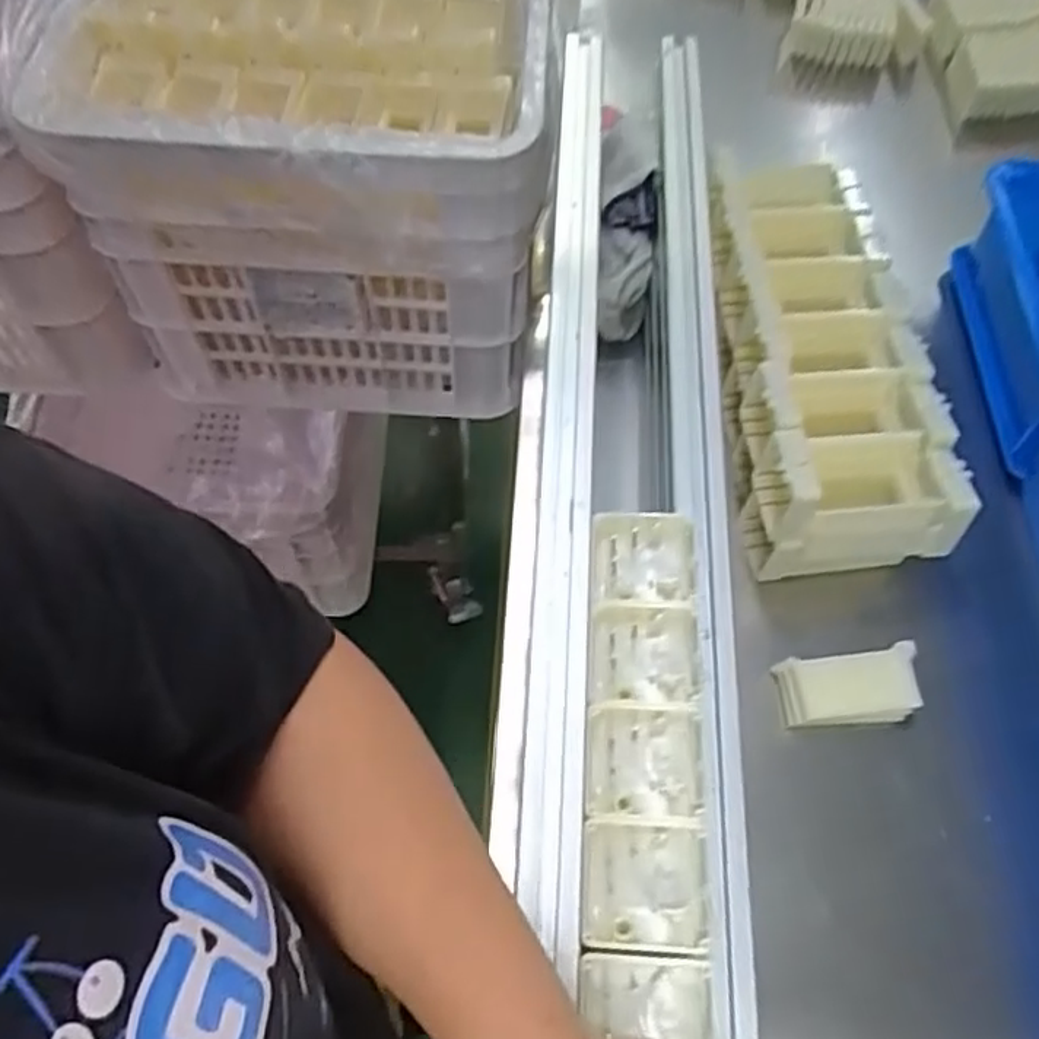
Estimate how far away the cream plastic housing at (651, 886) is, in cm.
36.4
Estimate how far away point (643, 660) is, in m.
0.399
